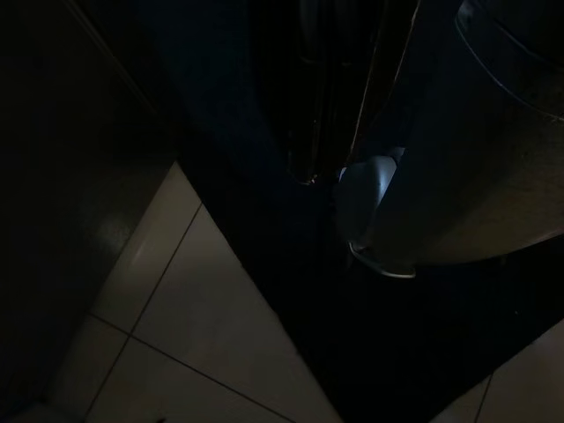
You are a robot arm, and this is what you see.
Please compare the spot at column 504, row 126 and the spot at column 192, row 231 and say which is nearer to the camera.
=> the spot at column 504, row 126
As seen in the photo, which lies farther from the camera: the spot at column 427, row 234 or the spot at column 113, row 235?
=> the spot at column 113, row 235
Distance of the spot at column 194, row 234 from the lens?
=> around 71.9 cm
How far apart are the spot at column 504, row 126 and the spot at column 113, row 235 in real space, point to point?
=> around 65.0 cm
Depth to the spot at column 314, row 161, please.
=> around 8.8 cm
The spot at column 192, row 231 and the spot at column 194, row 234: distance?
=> around 0.8 cm
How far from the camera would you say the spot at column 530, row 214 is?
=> around 16.2 cm
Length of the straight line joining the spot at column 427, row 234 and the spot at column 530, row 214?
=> around 5.8 cm
